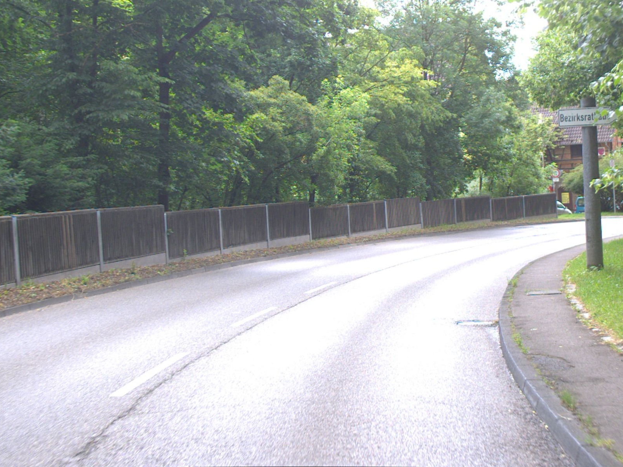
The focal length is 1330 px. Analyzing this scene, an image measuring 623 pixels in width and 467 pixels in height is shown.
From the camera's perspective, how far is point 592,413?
930cm

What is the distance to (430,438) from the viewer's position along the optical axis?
29.3 ft

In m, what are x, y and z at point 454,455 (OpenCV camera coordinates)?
(0.89, 1.37, 8.30)

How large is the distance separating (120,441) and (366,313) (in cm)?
1037

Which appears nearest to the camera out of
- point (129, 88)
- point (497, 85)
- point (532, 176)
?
point (129, 88)

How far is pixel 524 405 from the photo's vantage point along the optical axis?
10.5 metres

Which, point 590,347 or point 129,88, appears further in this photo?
point 129,88

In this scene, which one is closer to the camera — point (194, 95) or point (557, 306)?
point (557, 306)

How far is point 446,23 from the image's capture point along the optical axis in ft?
202

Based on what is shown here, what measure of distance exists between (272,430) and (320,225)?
3011 cm

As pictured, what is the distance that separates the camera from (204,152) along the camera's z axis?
102ft

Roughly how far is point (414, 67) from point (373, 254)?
38.5 feet

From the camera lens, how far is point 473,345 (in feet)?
48.9

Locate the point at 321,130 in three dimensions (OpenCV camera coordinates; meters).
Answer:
(0.28, -2.93, 38.15)

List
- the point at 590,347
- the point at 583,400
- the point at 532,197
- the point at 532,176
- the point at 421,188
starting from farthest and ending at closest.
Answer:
the point at 532,176 > the point at 532,197 > the point at 421,188 > the point at 590,347 > the point at 583,400

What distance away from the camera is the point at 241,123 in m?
34.7

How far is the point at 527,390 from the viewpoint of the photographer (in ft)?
37.0

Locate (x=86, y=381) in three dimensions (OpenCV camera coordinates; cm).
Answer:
(-194, 127, 1149)

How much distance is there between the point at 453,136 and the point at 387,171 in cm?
400

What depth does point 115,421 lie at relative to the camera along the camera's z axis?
937 cm

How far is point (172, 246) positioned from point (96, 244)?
4553 millimetres

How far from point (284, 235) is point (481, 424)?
2642cm
